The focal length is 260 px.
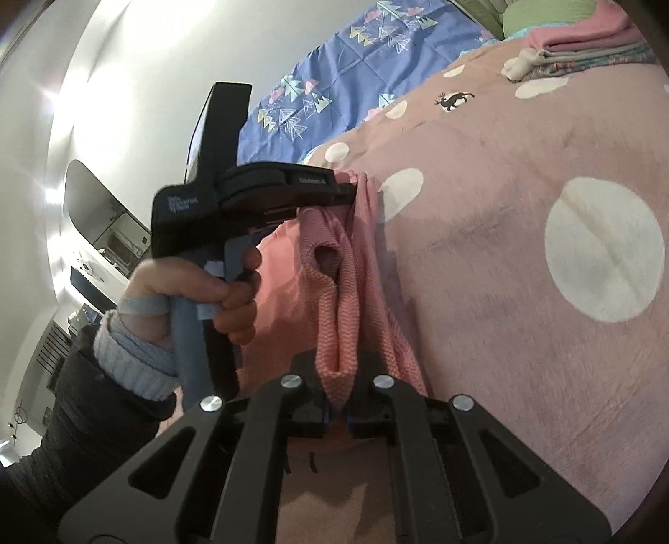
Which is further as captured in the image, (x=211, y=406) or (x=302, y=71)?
(x=302, y=71)

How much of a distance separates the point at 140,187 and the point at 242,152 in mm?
1147

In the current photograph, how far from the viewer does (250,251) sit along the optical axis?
160 mm

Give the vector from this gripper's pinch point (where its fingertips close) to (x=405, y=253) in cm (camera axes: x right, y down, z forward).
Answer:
(4.4, -4.4, 3.3)

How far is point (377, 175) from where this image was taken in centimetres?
27.5

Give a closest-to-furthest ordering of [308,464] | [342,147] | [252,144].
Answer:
[308,464] → [342,147] → [252,144]

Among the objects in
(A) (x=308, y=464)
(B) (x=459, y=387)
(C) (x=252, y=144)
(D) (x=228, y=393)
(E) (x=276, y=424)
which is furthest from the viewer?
(C) (x=252, y=144)

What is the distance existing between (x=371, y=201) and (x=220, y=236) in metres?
0.139

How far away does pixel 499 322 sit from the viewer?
0.306 feet

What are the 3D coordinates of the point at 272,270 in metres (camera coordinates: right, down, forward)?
(-0.068, 0.006, 0.273)

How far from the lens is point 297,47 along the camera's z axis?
92.6cm

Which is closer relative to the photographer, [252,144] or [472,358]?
[472,358]

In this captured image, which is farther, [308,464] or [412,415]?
[308,464]

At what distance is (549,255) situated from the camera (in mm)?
86

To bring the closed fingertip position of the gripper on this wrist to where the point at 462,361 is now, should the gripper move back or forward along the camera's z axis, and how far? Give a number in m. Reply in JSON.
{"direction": "back", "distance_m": 0.033}

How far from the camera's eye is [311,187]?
0.141m

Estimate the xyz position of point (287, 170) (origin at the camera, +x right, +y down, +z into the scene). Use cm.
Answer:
(-2.6, -5.2, 13.1)

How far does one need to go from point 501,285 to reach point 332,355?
0.269ft

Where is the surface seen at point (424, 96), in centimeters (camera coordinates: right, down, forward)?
(21.5, -41.0, 50.1)

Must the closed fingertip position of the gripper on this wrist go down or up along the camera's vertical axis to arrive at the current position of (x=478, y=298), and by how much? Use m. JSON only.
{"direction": "up", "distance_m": 0.021}

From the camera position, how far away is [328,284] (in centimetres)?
12.1

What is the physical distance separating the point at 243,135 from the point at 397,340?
4.282 ft

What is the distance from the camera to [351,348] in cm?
9.2

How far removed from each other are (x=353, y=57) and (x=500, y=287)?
113.3 cm

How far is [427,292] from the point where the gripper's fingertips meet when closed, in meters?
0.053

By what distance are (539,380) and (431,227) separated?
115 mm

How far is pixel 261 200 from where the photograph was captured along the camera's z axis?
5.03 inches
